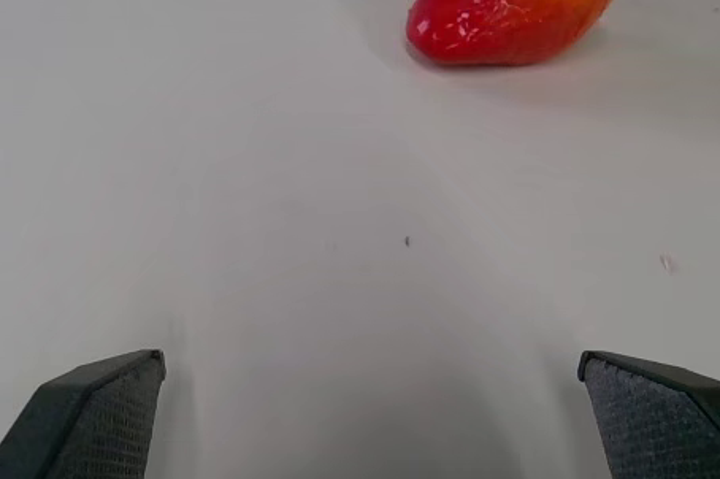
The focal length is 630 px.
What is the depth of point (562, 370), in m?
0.119
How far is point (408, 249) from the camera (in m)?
0.138
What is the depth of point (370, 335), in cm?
12.2
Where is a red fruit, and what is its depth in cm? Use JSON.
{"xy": [520, 0], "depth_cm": 18.1}
